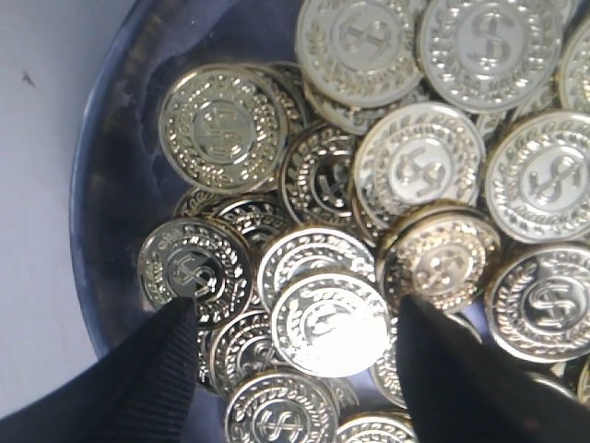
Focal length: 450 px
**What translation, sideways and vertical only, points the jaws at the coin at x=486, y=53? Answer in a sentence.**
Adjust 4.5 centimeters right and 6.9 centimeters up.

**How much farther forward along the approach axis is the coin at x=486, y=53 than the fingertips? Tell me briefly.**
Approx. 1.6 centimeters.

